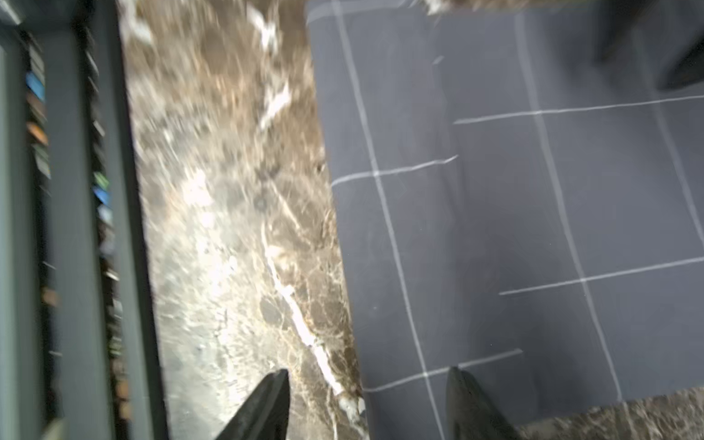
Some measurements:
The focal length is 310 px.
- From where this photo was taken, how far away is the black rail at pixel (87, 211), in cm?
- It's roughly 16.1 cm from the lens.
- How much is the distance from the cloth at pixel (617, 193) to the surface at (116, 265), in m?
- About 0.280 m, straight-line.
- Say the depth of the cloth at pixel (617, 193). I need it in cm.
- It's roughly 17.6 cm from the lens.
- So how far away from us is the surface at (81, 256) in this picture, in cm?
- The surface at (81, 256) sits about 15.8 cm away.
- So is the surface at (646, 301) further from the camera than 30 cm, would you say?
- no
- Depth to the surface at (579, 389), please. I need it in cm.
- The depth is 16.0 cm.
